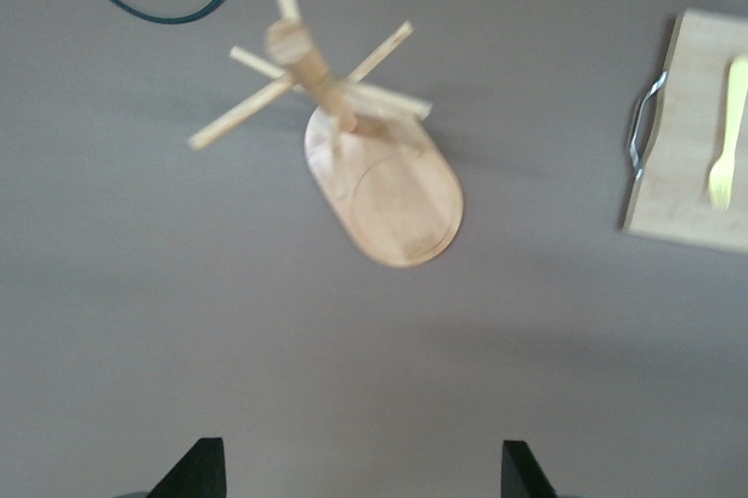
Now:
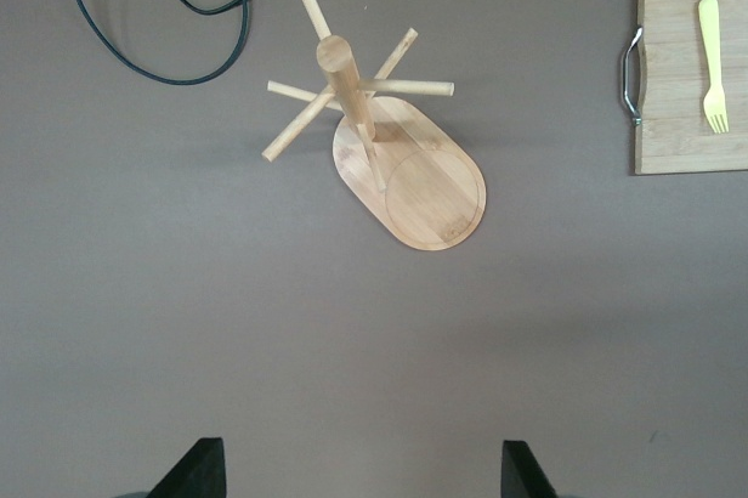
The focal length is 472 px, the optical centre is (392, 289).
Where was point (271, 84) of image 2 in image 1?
[236, 50]
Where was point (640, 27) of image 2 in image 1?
[665, 73]
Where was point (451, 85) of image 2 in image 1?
[427, 103]
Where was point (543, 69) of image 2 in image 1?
[552, 95]
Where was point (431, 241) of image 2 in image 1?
[393, 254]
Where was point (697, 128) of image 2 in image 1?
[697, 196]
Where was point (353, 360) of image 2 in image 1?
[286, 361]
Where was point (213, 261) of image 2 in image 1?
[153, 225]
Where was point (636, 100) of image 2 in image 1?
[642, 152]
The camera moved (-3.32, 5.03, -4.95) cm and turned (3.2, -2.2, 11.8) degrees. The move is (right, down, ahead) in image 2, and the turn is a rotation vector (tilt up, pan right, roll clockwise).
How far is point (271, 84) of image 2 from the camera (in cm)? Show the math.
In image 1: (236, 50)
Lens distortion: small
Without the rotation = (236, 50) rotated by (-3.2, 2.2, -11.8) degrees = (218, 118)
Disparity in x = 218 − 271 = -53 px
Pixels from centre = 218 − 392 = -174 px
Depth = (focal length × move right − pixels from centre × move ahead) ÷ disparity = (472 × (-3.32) − (-174) × (-4.95)) ÷ (-53) = (-1567.04 − 861.3) ÷ (-53) = -2428.34 ÷ (-53) = 45.8 cm
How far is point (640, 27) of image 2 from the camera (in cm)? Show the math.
In image 1: (665, 73)
Lens distortion: small
Without the rotation = (665, 73) rotated by (-3.2, 2.2, -11.8) degrees = (634, 48)
Disparity in y = 48 − 27 = 21 px
Pixels from centre = 48 − 289 = -241 px
Depth = (focal length × move down − pixels from centre × move ahead) ÷ disparity = (472 × 5.03 − (-241) × (-4.95)) ÷ 21 = (2374.16 − 1192.95) ÷ 21 = 1181.21 ÷ 21 = 56.2 cm
